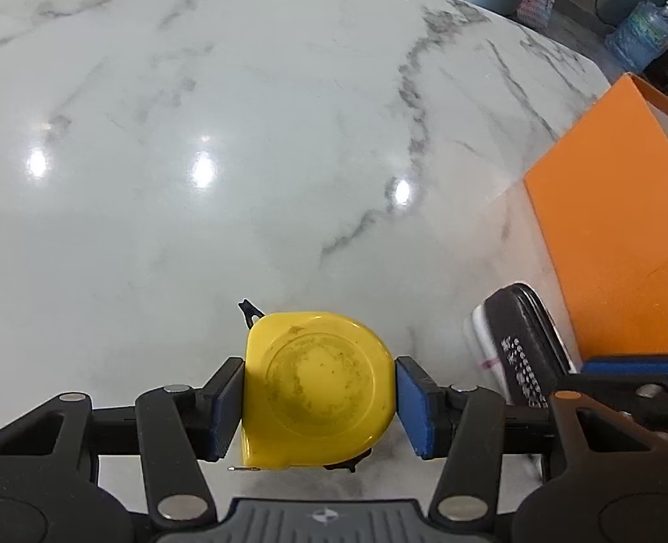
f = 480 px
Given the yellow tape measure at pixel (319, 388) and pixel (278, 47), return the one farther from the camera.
pixel (278, 47)

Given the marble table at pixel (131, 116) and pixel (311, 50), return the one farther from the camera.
pixel (311, 50)

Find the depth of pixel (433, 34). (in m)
0.393

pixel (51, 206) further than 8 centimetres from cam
Yep

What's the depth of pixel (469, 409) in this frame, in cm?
9.6

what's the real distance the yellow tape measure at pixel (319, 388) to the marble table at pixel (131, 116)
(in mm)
173

